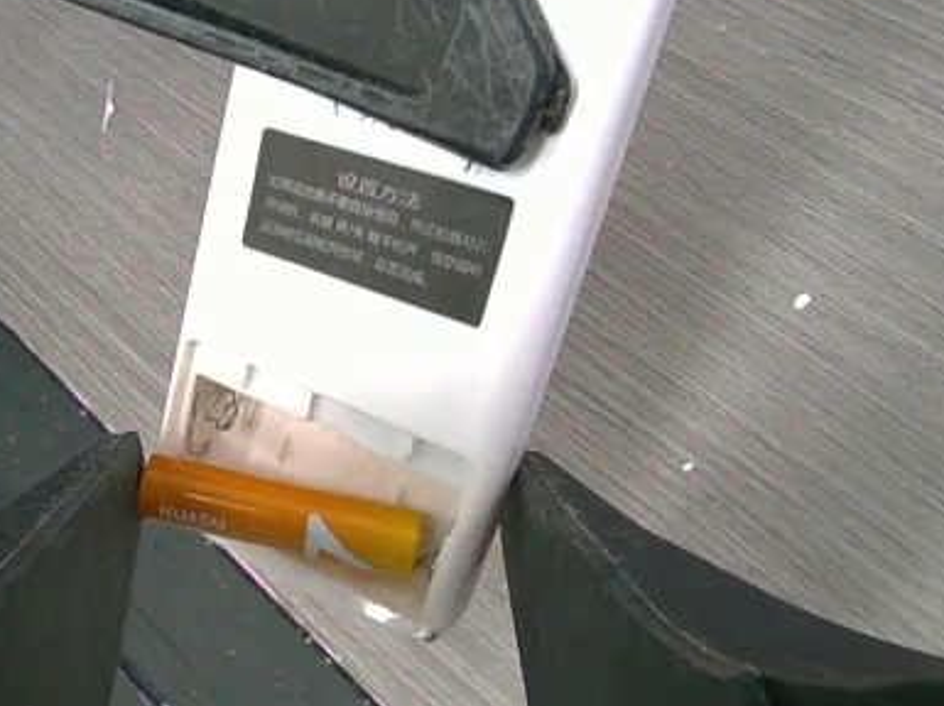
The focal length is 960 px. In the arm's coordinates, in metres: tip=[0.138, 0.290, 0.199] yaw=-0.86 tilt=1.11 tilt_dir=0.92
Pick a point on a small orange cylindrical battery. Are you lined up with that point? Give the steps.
Small orange cylindrical battery: at (221, 501)
Spot straight below the gripper: (319, 467)
Offset right in the picture ≈ -0.010 m
Offset up in the picture ≈ -0.006 m
Picture right, in the arm's axes = (cos(yaw), sin(yaw)) = (cos(-0.86), sin(-0.86)) = (0.652, -0.758)
Picture up, in the arm's axes = (-sin(yaw), cos(yaw)) = (0.758, 0.652)
Move = offset right × picture right + offset up × picture up = -0.010 × (0.652, -0.758) + (-0.006) × (0.758, 0.652) = (-0.011, 0.004) m
New position = tip + move = (0.138, 0.290) + (-0.011, 0.004) = (0.127, 0.294) m
Length of the move = √((-0.011)² + 0.004²) = 0.012 m
Lined up (within 0.02 m)? 0.012 < 0.02, so yes
